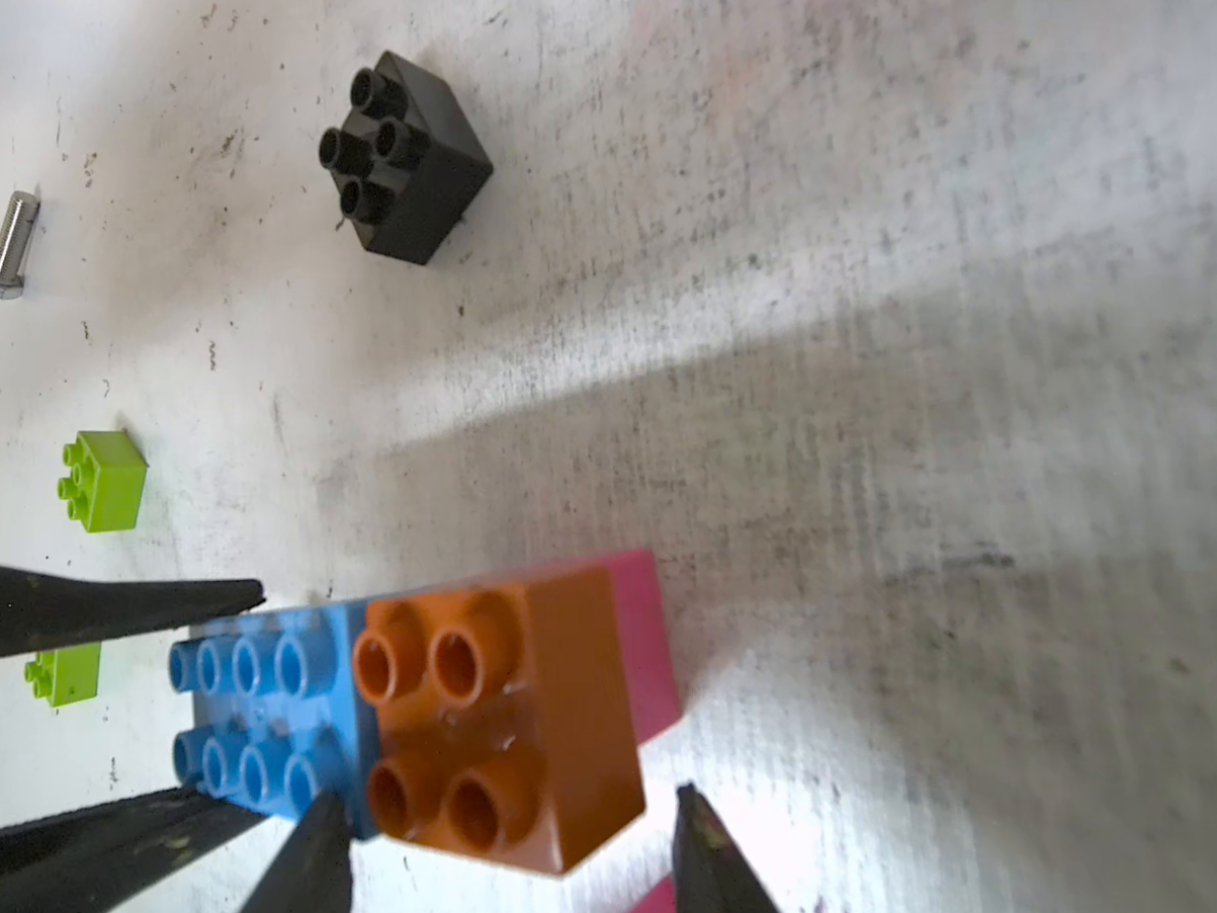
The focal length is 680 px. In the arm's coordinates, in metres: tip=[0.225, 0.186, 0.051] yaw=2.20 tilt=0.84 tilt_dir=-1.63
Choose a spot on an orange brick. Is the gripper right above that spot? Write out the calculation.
Orange brick: pixel (500, 720)
Going straight down, the gripper lands at: (519, 838)
Error right in the picture ≈ -0.001 m
Error up in the picture ≈ 0.016 m
Picture right, in the arm's axes = (cos(yaw), sin(yaw)) = (cos(2.20), sin(2.20)) = (-0.589, 0.808)
Picture up, in the arm's axes = (-sin(yaw), cos(yaw)) = (-0.808, -0.589)
Move = error right · picture right + error up · picture up = -0.001 · (-0.589, 0.808) + 0.016 · (-0.808, -0.589) = (-0.012, -0.010) m
Target = tip + move = (0.225, 0.186) + (-0.012, -0.010) = (0.213, 0.176) m
Distance to move = √((-0.012)² + (-0.010)²) = 0.016 m
Lined up (within 0.02 m)? 0.016 < 0.02, so yes
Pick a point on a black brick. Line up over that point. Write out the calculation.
Black brick: pixel (405, 156)
Going straight down, the gripper lands at: (519, 838)
Error right in the picture ≈ -0.057 m
Error up in the picture ≈ 0.115 m
Picture right, in the arm's axes = (cos(yaw), sin(yaw)) = (cos(2.20), sin(2.20)) = (-0.589, 0.808)
Picture up, in the arm's axes = (-sin(yaw), cos(yaw)) = (-0.808, -0.589)
Move = error right · picture right + error up · picture up = -0.057 · (-0.589, 0.808) + 0.115 · (-0.808, -0.589) = (-0.059, -0.114) m
Target = tip + move = (0.225, 0.186) + (-0.059, -0.114) = (0.166, 0.072) m
Distance to move = √((-0.059)² + (-0.114)²) = 0.128 m
Already lined up (within 0.02 m)? 0.128 ≥ 0.02, so no
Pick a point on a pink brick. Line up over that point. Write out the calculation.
Pink brick: pixel (646, 635)
Going straight down, the gripper lands at: (519, 838)
Error right in the picture ≈ -0.003 m
Error up in the picture ≈ 0.020 m
Picture right, in the arm's axes = (cos(yaw), sin(yaw)) = (cos(2.20), sin(2.20)) = (-0.589, 0.808)
Picture up, in the arm's axes = (-sin(yaw), cos(yaw)) = (-0.808, -0.589)
Move = error right · picture right + error up · picture up = -0.003 · (-0.589, 0.808) + 0.020 · (-0.808, -0.589) = (-0.014, -0.014) m
Target = tip + move = (0.225, 0.186) + (-0.014, -0.014) = (0.211, 0.172) m
Distance to move = √((-0.014)² + (-0.014)²) = 0.01980 m
Already lined up (within 0.02 m)? 0.01980 < 0.02, so yes
